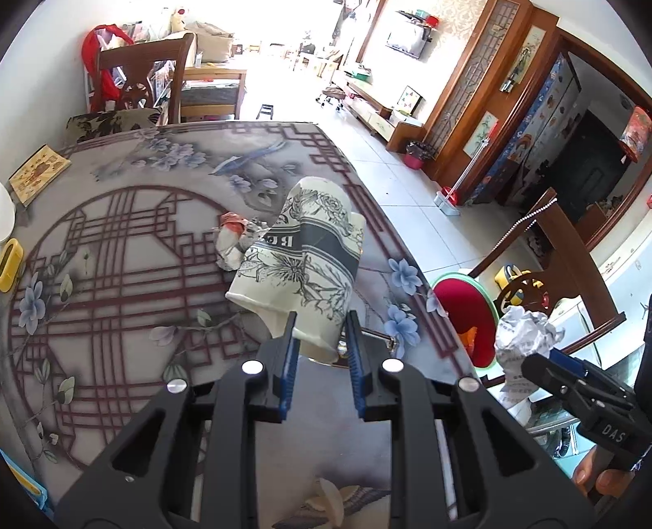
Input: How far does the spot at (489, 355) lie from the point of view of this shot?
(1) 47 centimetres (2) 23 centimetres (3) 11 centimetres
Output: (1) 47 centimetres
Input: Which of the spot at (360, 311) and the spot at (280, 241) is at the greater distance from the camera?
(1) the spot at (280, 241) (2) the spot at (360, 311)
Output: (2) the spot at (360, 311)
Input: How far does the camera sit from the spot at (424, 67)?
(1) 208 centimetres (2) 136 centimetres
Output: (1) 208 centimetres
